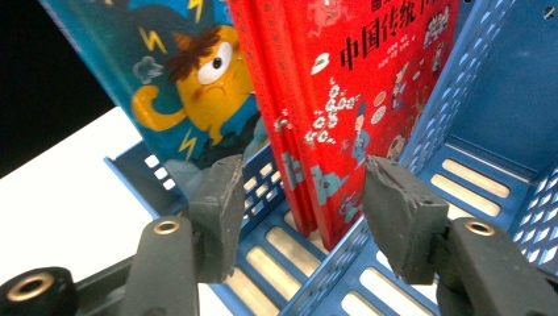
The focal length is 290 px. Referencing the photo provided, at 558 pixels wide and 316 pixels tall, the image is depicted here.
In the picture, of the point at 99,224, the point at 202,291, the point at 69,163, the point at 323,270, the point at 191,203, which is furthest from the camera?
the point at 69,163

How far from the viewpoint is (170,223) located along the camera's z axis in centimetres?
6.8

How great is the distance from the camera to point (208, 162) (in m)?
0.248

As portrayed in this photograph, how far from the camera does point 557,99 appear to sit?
211mm

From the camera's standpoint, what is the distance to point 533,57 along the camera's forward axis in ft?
0.672

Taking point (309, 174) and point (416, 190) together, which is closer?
point (416, 190)

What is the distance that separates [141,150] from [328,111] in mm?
156

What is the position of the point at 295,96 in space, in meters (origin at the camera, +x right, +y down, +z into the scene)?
(0.008, -0.028, 0.133)

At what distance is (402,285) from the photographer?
217 millimetres

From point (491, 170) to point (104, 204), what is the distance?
389 mm

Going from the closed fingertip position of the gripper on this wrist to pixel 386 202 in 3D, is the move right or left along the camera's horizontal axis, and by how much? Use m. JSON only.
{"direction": "right", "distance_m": 0.023}

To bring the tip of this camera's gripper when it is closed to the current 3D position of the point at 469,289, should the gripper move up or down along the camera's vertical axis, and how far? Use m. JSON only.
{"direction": "down", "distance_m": 0.018}

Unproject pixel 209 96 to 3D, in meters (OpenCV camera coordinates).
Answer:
(-0.052, -0.046, 0.217)

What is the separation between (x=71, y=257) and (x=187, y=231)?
275mm

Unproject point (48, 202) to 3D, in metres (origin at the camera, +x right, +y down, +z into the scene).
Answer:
(-0.250, 0.049, 0.308)

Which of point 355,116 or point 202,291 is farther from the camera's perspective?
point 202,291

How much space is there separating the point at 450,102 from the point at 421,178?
0.108 meters

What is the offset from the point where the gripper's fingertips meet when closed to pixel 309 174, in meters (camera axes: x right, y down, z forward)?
(0.010, 0.004, 0.058)

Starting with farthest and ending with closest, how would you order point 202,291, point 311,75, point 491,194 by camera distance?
point 491,194 > point 202,291 > point 311,75

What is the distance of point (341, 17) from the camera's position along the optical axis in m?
0.130

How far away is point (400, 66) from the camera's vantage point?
0.186 m

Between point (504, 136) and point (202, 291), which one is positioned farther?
point (504, 136)

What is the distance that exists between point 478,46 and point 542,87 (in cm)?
10.2

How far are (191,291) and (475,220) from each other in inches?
2.54

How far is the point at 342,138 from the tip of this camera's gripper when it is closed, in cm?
6.9

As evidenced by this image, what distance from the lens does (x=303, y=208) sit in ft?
0.725

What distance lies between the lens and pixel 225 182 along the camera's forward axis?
0.268 ft
